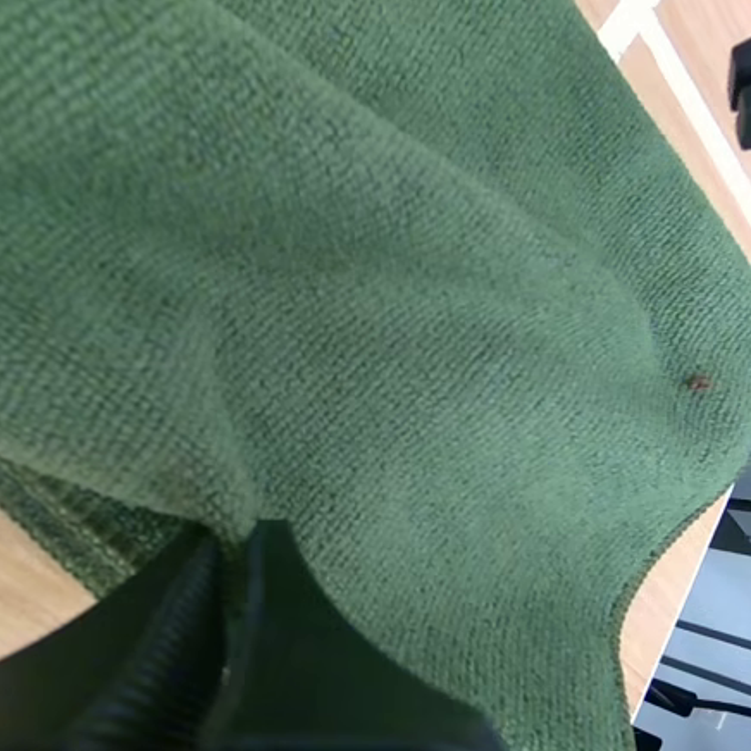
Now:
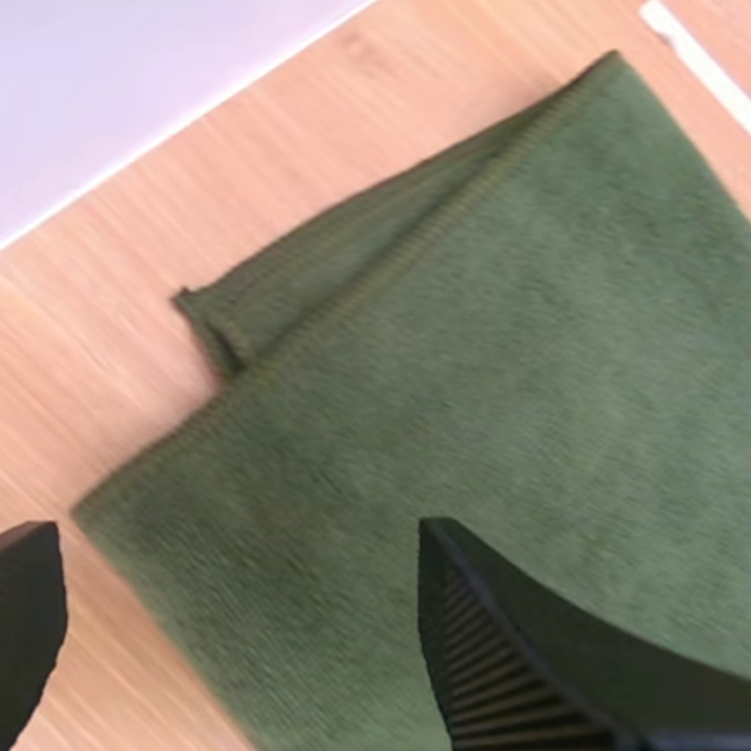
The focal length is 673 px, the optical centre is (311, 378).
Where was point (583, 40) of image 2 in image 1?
out of view
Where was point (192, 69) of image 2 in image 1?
out of view
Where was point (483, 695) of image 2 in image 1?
on the gripper
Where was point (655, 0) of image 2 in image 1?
out of view
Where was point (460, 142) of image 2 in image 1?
out of view
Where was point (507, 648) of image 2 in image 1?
on the gripper
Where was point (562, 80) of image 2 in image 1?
out of view
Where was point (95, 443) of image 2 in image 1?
out of view
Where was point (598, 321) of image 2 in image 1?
out of view
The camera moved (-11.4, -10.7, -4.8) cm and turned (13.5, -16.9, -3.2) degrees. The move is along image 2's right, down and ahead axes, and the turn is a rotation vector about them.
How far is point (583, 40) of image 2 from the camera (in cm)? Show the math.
Same point in image 1: out of view, so can't triangulate
Depth ~ 23.3 cm
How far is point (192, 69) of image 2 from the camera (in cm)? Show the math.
Same point in image 1: out of view, so can't triangulate
Depth ~ 19.1 cm
